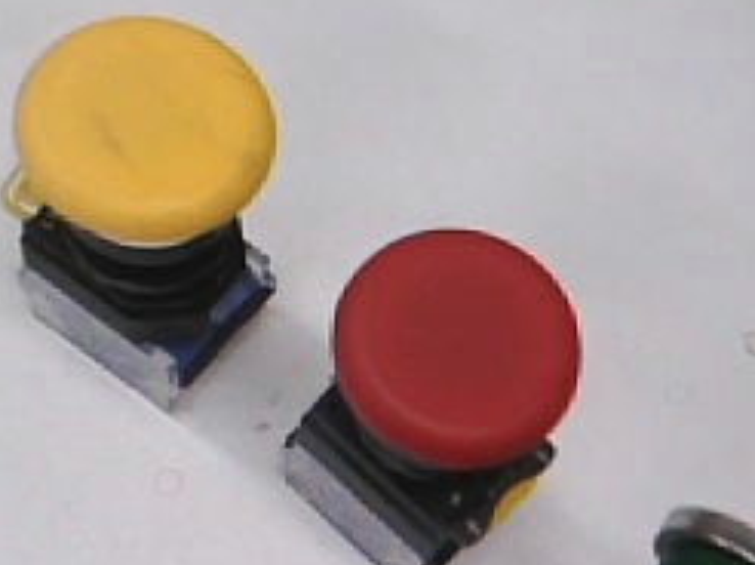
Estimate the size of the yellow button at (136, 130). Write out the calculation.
Physical size ≈ 3.7 cm
Endpoints: (16, 130), (274, 130)
Size in pixels = 274 − 16 = 258 px
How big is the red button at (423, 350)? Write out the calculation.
Physical size ≈ 3.7 cm
Endpoints: (336, 350), (578, 350)
Size in pixels = 578 − 336 = 242 px
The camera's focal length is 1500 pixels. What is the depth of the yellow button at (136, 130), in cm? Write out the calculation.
Distance = focal length × physical size / size in pixels = 1500 × 3.7 / 258 = 21.5 cm
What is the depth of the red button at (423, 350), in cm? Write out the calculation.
Distance = focal length × physical size / size in pixels = 1500 × 3.7 / 242 = 22.9 cm
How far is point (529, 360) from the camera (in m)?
0.23
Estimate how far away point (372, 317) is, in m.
0.22
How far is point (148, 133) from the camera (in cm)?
22.7
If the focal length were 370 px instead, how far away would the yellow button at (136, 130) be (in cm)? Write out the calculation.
Distance = focal length × physical size / size in pixels = 370 × 3.7 / 258 = 5.3 cm
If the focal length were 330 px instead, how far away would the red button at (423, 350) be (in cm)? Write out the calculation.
Distance = focal length × physical size / size in pixels = 330 × 3.7 / 242 = 5.0 cm
